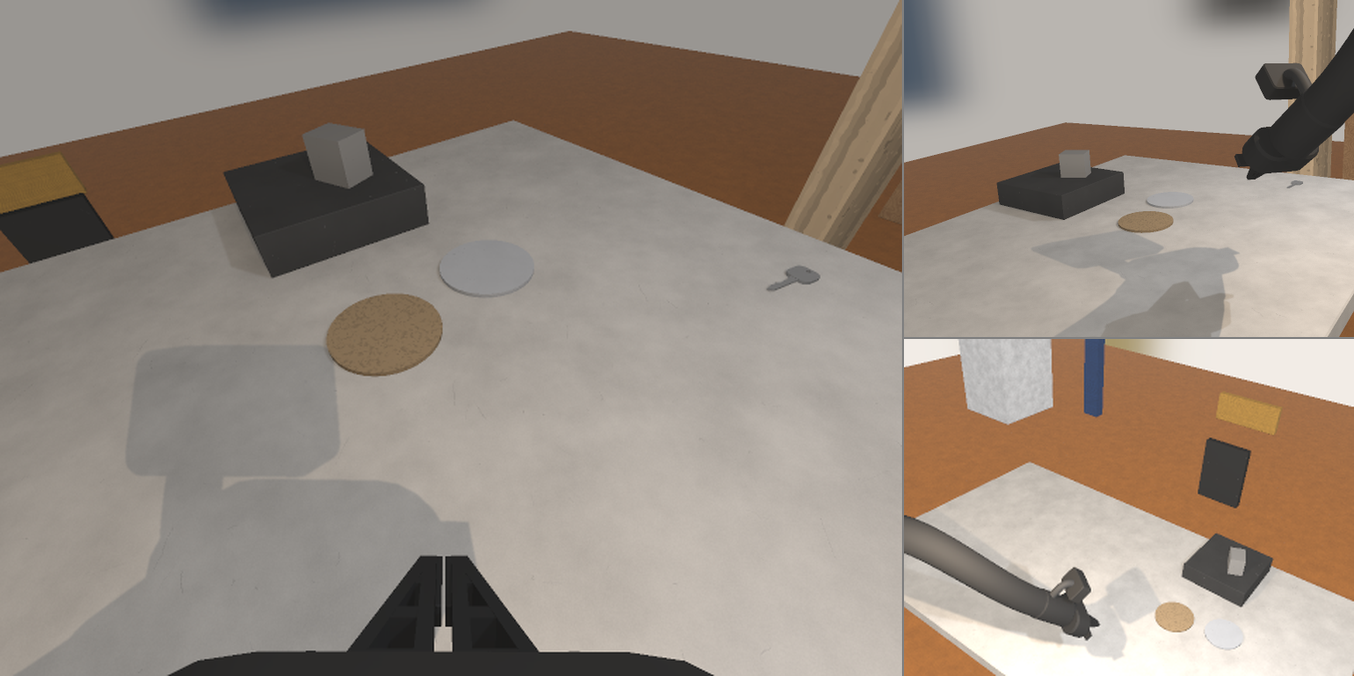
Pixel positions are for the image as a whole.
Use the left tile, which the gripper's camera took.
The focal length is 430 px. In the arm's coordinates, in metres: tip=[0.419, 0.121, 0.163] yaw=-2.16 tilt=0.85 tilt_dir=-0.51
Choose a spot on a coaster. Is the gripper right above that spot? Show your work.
Coaster: pixel (383, 333)
Spot straight below the gripper: (466, 662)
Gap right in the picture ≈ -0.062 m
Gap up in the picture ≈ 0.216 m
Picture right, in the arm's axes = (cos(yaw), sin(yaw)) = (cos(-2.16), sin(-2.16)) = (-0.556, -0.831)
Picture up, in the arm's axes = (-sin(yaw), cos(yaw)) = (0.831, -0.556)
Move = gap right · picture right + gap up · picture up = -0.062 · (-0.556, -0.831) + 0.216 · (0.831, -0.556) = (0.214, -0.069) m
Target = tip + move = (0.419, 0.121) + (0.214, -0.069) = (0.633, 0.052) m
Distance to move = √(0.214² + (-0.069)²) = 0.225 m
Lined up (within 0.02 m)? 0.225 ≥ 0.02, so no
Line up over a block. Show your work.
Block: pixel (338, 153)
Spot straight below the gripper: (466, 662)
Gap right in the picture ≈ -0.114 m
Gap up in the picture ≈ 0.399 m
Picture right, in the arm's axes = (cos(yaw), sin(yaw)) = (cos(-2.16), sin(-2.16)) = (-0.556, -0.831)
Picture up, in the arm's axes = (-sin(yaw), cos(yaw)) = (0.831, -0.556)
Move = gap right · picture right + gap up · picture up = -0.114 · (-0.556, -0.831) + 0.399 · (0.831, -0.556) = (0.395, -0.127) m
Target = tip + move = (0.419, 0.121) + (0.395, -0.127) = (0.814, -0.006) m
Distance to move = √(0.395² + (-0.127)²) = 0.415 m
Already lined up (within 0.02 m)? 0.415 ≥ 0.02, so no
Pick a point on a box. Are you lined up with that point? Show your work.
Box: pixel (323, 210)
Spot straight below the gripper: (466, 662)
Gap right in the picture ≈ -0.129 m
Gap up in the picture ≈ 0.353 m
Picture right, in the arm's axes = (cos(yaw), sin(yaw)) = (cos(-2.16), sin(-2.16)) = (-0.556, -0.831)
Picture up, in the arm's axes = (-sin(yaw), cos(yaw)) = (0.831, -0.556)
Move = gap right · picture right + gap up · picture up = -0.129 · (-0.556, -0.831) + 0.353 · (0.831, -0.556) = (0.365, -0.089) m
Target = tip + move = (0.419, 0.121) + (0.365, -0.089) = (0.784, 0.032) m
Distance to move = √(0.365² + (-0.089)²) = 0.376 m
Lined up (within 0.02 m)? 0.376 ≥ 0.02, so no
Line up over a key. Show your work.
Key: pixel (798, 276)
Spot straight below the gripper: (466, 662)
Gap right in the picture ≈ 0.290 m
Gap up in the picture ≈ 0.263 m
Picture right, in the arm's axes = (cos(yaw), sin(yaw)) = (cos(-2.16), sin(-2.16)) = (-0.556, -0.831)
Picture up, in the arm's axes = (-sin(yaw), cos(yaw)) = (0.831, -0.556)
Move = gap right · picture right + gap up · picture up = 0.290 · (-0.556, -0.831) + 0.263 · (0.831, -0.556) = (0.057, -0.387) m
Target = tip + move = (0.419, 0.121) + (0.057, -0.387) = (0.476, -0.266) m
Distance to move = √(0.057² + (-0.387)²) = 0.391 m
Already lined up (within 0.02 m)? 0.391 ≥ 0.02, so no
